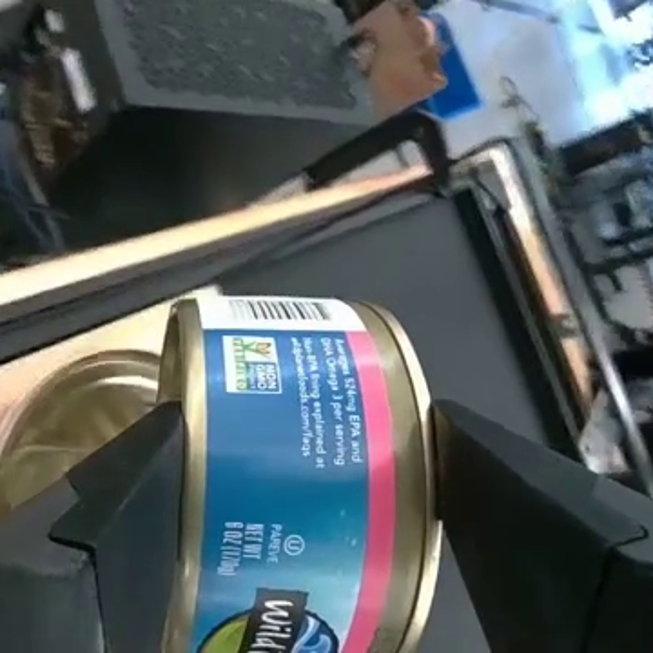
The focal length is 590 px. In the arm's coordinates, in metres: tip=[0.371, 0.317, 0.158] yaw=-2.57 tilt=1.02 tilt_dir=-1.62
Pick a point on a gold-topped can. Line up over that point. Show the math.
Gold-topped can: pixel (55, 436)
Where the gripper would land: (302, 433)
Error right in the picture ≈ -0.014 m
Error up in the picture ≈ 0.011 m
Picture right, in the arm's axes = (cos(yaw), sin(yaw)) = (cos(-2.57), sin(-2.57)) = (-0.841, -0.541)
Picture up, in the arm's axes = (-sin(yaw), cos(yaw)) = (0.541, -0.841)
Move = error right × picture right + error up × picture up = -0.014 × (-0.841, -0.541) + 0.011 × (0.541, -0.841) = (0.018, -0.002) m
New position = tip + move = (0.371, 0.317) + (0.018, -0.002) = (0.389, 0.315) m
Length of the move = √(0.018² + (-0.002)²) = 0.018 m
Lined up to begin with (within 0.02 m)? 0.018 < 0.02, so yes
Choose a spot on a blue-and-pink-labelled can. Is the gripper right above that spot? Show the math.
Blue-and-pink-labelled can: pixel (296, 474)
Where the gripper would land: (302, 433)
Error right in the picture ≈ -0.011 m
Error up in the picture ≈ -0.010 m
Picture right, in the arm's axes = (cos(yaw), sin(yaw)) = (cos(-2.57), sin(-2.57)) = (-0.841, -0.541)
Picture up, in the arm's axes = (-sin(yaw), cos(yaw)) = (0.541, -0.841)
Move = error right × picture right + error up × picture up = -0.011 × (-0.841, -0.541) + (-0.010) × (0.541, -0.841) = (0.004, 0.014) m
New position = tip + move = (0.371, 0.317) + (0.004, 0.014) = (0.375, 0.331) m
Length of the move = √(0.004² + 0.014²) = 0.015 m
Lined up (within 0.02 m)? 0.015 < 0.02, so yes
